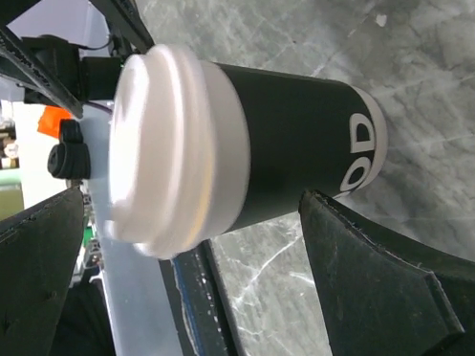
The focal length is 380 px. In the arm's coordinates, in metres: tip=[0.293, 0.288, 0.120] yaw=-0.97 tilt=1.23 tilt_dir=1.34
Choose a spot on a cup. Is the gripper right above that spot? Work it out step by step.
Cup: at (219, 146)
Where the gripper would land: (192, 195)
Error right in the image: about 0.022 m
Error up in the image: about 0.021 m
Image right, in the arm's axes = (cos(yaw), sin(yaw)) = (cos(-0.97), sin(-0.97)) = (0.565, -0.825)
Image up, in the arm's axes = (-sin(yaw), cos(yaw)) = (0.825, 0.565)
Move = error right * image right + error up * image up = 0.022 * (0.565, -0.825) + 0.021 * (0.825, 0.565) = (0.030, -0.006) m
Goal = tip + move = (0.293, 0.288) + (0.030, -0.006) = (0.323, 0.282) m
Length of the move = sqrt(0.030^2 + (-0.006)^2) = 0.031 m
Lined up (within 0.02 m)? 0.031 >= 0.02, so no
